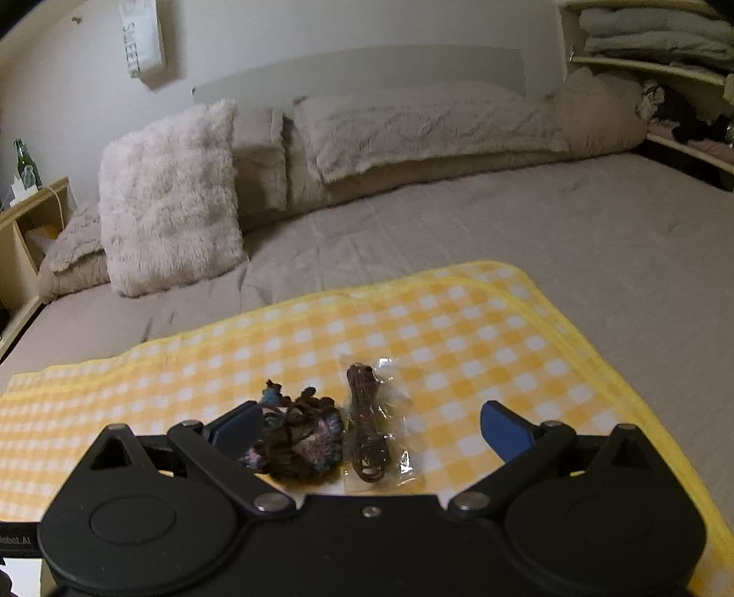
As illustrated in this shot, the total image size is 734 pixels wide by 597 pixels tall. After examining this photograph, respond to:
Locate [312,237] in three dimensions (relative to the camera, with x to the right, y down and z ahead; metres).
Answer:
(-0.120, -0.156, 0.641)

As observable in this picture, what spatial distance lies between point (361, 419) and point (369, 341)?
127 millimetres

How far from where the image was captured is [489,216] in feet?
1.923

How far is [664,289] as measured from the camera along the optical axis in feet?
1.134

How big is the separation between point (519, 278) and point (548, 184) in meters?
0.432

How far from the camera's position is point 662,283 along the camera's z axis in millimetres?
354

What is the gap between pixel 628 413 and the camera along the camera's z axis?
0.766ft

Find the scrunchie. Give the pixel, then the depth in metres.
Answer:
[298,443], 0.239 metres

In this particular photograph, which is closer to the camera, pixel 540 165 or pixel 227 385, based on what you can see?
pixel 227 385

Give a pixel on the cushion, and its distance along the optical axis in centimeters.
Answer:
[170, 198], 52.4 centimeters

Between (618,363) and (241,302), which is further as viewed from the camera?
(241,302)

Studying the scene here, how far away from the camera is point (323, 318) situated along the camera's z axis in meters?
0.417

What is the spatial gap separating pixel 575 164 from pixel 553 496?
1.015 metres

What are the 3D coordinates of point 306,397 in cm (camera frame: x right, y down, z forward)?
(-5.7, 6.6, 27.6)

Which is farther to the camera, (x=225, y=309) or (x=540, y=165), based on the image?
(x=540, y=165)

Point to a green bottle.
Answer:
[23,161]

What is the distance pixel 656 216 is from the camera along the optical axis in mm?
499

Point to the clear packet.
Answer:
(372, 432)

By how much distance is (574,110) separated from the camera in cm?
79.6

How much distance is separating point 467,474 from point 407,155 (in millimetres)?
679

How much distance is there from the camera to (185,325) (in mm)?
467
